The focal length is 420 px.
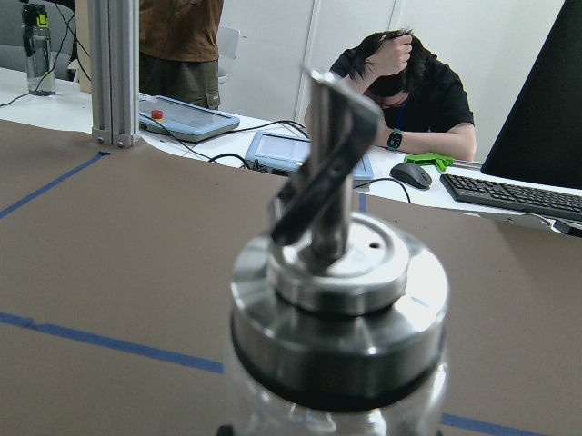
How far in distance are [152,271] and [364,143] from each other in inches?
12.97

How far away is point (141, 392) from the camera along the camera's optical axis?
0.961 ft

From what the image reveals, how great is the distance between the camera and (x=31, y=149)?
614 mm

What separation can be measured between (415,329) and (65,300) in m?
0.317

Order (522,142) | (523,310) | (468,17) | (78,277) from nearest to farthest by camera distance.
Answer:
(78,277) < (523,310) < (522,142) < (468,17)

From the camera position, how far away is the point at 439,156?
3.965ft

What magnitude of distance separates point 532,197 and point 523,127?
1.321 feet

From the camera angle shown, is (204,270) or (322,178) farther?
(204,270)

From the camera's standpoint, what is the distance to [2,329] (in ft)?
1.051

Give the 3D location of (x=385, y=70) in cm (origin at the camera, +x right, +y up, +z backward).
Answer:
(24.9, 39.2, -112.6)

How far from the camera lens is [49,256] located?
40.6 cm

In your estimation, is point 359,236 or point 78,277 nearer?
point 359,236

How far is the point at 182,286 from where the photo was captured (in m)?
0.400

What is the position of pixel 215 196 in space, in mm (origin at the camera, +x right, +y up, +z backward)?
(-105, 28, -580)

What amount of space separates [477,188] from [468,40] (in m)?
1.548

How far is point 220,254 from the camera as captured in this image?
45.7 cm

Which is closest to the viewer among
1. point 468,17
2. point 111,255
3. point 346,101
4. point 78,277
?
point 346,101

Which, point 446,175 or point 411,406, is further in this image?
point 446,175

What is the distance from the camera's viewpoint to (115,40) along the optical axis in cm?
59.0

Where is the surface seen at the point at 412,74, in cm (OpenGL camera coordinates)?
(34.6, 41.1, -120.9)

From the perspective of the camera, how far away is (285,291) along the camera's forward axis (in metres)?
0.154

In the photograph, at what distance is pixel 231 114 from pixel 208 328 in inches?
40.15

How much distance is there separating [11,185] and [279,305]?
496 millimetres
